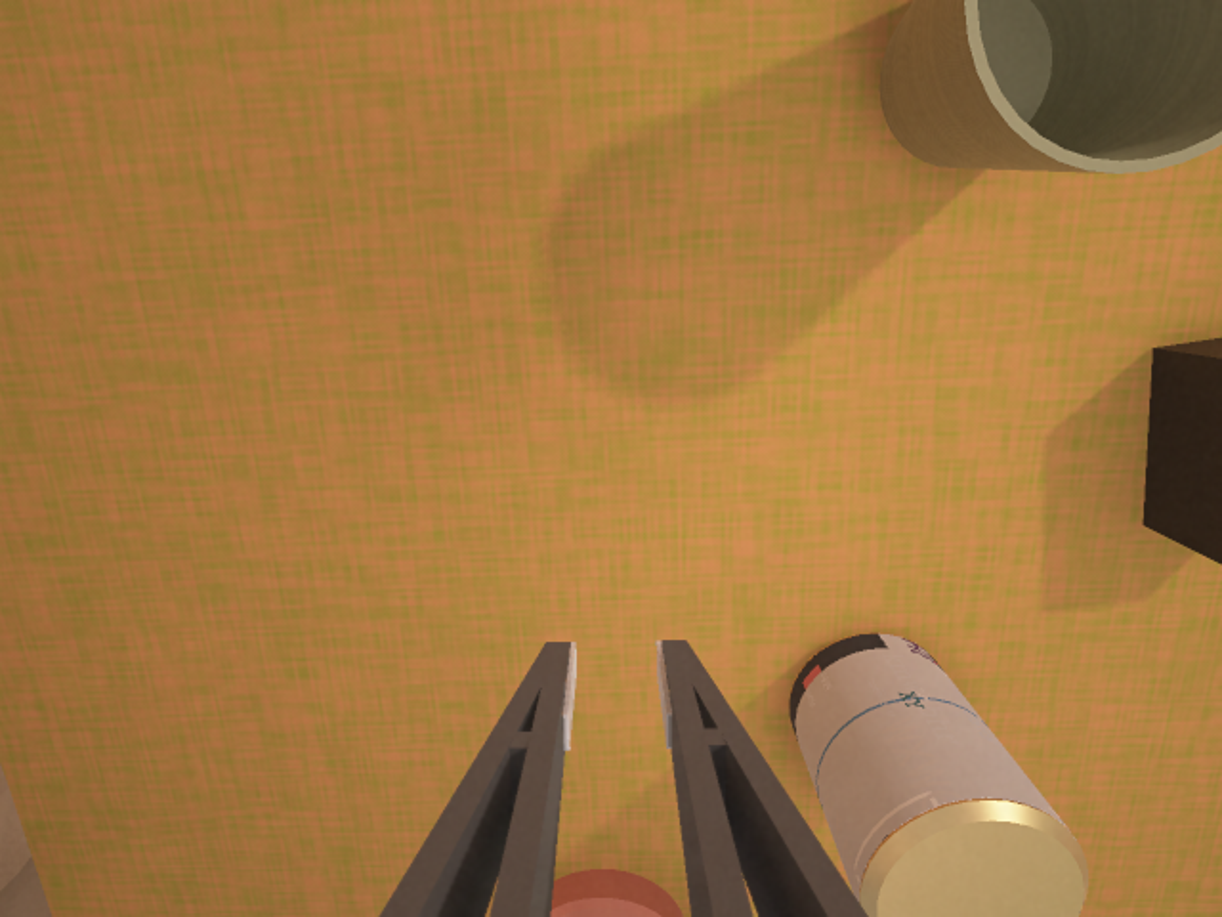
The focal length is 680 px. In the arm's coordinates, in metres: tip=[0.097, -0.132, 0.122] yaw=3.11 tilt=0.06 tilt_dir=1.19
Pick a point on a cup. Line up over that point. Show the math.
Cup: at (1056, 83)
Where the gripper would land: (621, 413)
Offset right in the picture ≈ 0.159 m
Offset up in the picture ≈ 0.121 m
Picture right, in the arm's axes = (cos(yaw), sin(yaw)) = (cos(3.11), sin(3.11)) = (-1.000, 0.032)
Picture up, in the arm's axes = (-sin(yaw), cos(yaw)) = (-0.032, -1.000)
Move = offset right * picture right + offset up * picture up = 0.159 * (-1.000, 0.032) + 0.121 * (-0.032, -1.000) = (-0.163, -0.116) m
Goal = tip + move = (0.097, -0.132) + (-0.163, -0.116) = (-0.066, -0.248) m
Distance to move = sqrt((-0.163)^2 + (-0.116)^2) = 0.200 m
Already lined up (within 0.02 m)? 0.200 >= 0.02, so no
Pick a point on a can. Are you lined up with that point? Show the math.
Can: at (927, 791)
Where the gripper would land: (621, 413)
Offset right in the picture ≈ 0.098 m
Offset up in the picture ≈ -0.108 m
Picture right, in the arm's axes = (cos(yaw), sin(yaw)) = (cos(3.11), sin(3.11)) = (-1.000, 0.032)
Picture up, in the arm's axes = (-sin(yaw), cos(yaw)) = (-0.032, -1.000)
Move = offset right * picture right + offset up * picture up = 0.098 * (-1.000, 0.032) + (-0.108) * (-0.032, -1.000) = (-0.095, 0.111) m
Goal = tip + move = (0.097, -0.132) + (-0.095, 0.111) = (0.002, -0.021) m
Distance to move = sqrt((-0.095)^2 + 0.111^2) = 0.146 m
Lined up (within 0.02 m)? 0.146 >= 0.02, so no
